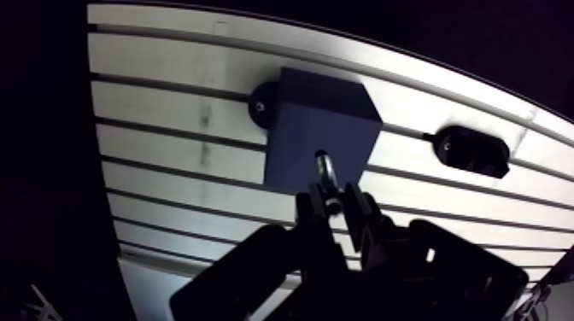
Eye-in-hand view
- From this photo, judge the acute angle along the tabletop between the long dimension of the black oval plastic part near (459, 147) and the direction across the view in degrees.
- 3°
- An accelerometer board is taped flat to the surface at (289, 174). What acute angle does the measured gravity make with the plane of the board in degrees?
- 89°
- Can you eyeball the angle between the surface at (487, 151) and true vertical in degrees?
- 16°
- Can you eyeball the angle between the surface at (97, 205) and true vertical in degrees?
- 90°
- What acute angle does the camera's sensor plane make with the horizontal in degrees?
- 36°
